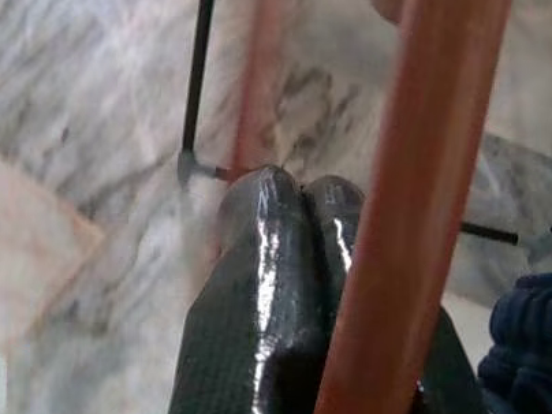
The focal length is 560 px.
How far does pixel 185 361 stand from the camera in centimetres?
6.9

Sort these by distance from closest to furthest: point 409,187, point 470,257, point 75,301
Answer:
point 409,187 < point 75,301 < point 470,257

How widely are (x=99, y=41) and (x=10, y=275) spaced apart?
0.404m

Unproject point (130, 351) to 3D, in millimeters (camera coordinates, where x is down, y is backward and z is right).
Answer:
(189, -734, -191)

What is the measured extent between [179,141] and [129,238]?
0.172 metres

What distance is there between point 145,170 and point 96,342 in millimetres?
255

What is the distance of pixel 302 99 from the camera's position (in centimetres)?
91.7

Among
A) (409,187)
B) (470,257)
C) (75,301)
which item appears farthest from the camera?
(470,257)

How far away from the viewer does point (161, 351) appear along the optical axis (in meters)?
0.740

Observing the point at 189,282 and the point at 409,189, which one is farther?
the point at 189,282

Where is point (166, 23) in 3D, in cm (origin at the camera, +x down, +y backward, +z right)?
(-31.6, -93.0, -19.0)

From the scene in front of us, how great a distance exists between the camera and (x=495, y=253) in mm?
870

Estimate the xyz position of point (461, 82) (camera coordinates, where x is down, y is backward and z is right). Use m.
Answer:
(-0.015, -0.068, 0.023)

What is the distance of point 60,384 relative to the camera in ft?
2.321

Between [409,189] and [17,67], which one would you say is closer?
[409,189]

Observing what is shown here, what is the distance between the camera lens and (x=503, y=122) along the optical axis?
0.961 m

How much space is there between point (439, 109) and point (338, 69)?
35.95 inches

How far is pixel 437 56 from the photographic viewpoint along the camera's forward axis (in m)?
0.067

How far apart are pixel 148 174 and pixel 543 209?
0.628m

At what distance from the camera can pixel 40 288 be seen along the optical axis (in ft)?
2.442

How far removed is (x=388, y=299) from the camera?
73 mm

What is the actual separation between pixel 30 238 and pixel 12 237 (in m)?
0.024

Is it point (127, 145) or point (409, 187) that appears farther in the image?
point (127, 145)
